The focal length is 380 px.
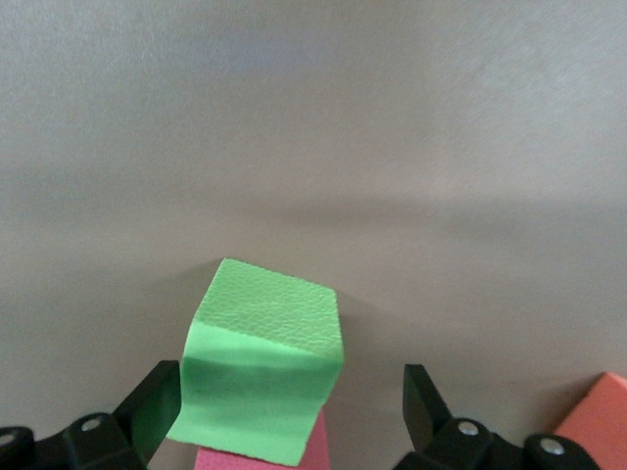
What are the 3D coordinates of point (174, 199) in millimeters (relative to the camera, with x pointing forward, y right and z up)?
(184, -69, 19)

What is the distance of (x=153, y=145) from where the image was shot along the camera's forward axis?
0.176 meters

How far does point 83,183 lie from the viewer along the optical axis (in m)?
0.181

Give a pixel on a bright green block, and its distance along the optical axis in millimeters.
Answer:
(263, 377), 143 millimeters

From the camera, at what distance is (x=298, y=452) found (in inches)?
6.17

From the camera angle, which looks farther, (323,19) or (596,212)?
(596,212)

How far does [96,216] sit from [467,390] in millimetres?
226

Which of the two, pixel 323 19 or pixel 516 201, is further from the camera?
pixel 516 201

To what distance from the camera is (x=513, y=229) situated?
0.194 meters

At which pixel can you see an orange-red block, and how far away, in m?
(600,422), 0.215 m

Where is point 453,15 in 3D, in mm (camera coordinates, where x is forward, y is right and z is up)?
(163, 59, 97)

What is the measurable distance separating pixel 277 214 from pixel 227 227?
1.02 inches

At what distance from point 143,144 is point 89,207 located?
0.043 meters

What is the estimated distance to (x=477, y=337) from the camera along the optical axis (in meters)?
0.214

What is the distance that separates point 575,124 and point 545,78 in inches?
1.08

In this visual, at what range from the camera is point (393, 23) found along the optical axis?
16.3cm

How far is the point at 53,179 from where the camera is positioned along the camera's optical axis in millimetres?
180

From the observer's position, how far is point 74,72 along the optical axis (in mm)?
166

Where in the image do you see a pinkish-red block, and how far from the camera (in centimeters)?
(318, 455), 21.3 centimeters
